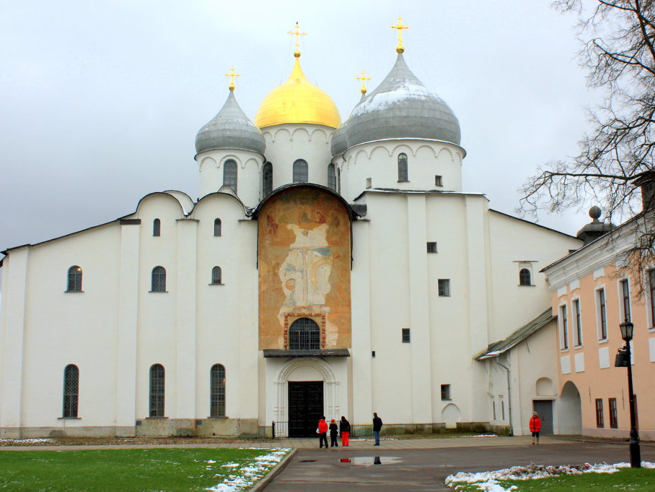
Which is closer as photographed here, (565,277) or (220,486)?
(220,486)

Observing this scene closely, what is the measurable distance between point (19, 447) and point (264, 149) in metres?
18.4

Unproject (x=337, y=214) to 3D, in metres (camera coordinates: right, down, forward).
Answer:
(0.40, -1.28, 35.31)

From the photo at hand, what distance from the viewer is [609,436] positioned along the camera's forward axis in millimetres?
27338

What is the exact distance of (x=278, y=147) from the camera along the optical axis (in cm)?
4242

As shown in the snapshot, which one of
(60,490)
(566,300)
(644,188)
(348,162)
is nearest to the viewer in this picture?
(60,490)

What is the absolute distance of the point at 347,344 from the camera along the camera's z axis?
34.2 metres

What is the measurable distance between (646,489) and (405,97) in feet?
90.1

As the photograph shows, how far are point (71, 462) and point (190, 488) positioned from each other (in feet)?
22.2

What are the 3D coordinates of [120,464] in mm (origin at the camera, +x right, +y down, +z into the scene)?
(-4472, 4729, 18605)

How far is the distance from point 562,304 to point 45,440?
20147 mm

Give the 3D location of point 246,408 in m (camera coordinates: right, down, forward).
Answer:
(-3.17, 6.34, 33.58)

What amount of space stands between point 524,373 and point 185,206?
1589 centimetres

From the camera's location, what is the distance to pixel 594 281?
2896 cm

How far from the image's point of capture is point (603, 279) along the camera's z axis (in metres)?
28.1

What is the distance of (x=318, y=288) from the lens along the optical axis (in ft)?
114

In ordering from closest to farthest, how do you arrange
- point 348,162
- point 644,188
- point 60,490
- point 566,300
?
point 60,490
point 644,188
point 566,300
point 348,162

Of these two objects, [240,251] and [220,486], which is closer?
[220,486]

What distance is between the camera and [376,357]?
3436 centimetres

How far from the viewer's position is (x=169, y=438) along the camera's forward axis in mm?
32536

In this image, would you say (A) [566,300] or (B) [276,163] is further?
(B) [276,163]

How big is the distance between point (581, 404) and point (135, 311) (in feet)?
56.7

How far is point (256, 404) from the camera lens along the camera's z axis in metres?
33.6
